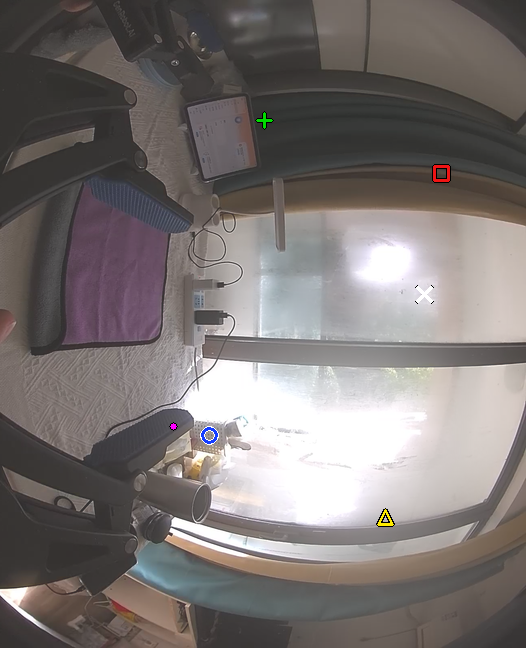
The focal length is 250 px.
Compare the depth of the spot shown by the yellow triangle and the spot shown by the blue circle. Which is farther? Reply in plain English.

The spot shown by the yellow triangle is deeper.

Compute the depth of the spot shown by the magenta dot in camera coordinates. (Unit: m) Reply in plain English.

The depth is 0.094 m.

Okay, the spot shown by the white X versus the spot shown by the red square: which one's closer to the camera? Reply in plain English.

The spot shown by the red square is nearer.

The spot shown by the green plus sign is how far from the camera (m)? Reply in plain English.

Approximately 0.625 m.

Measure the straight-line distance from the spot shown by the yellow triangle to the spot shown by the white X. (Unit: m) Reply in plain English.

I get 0.931 m.

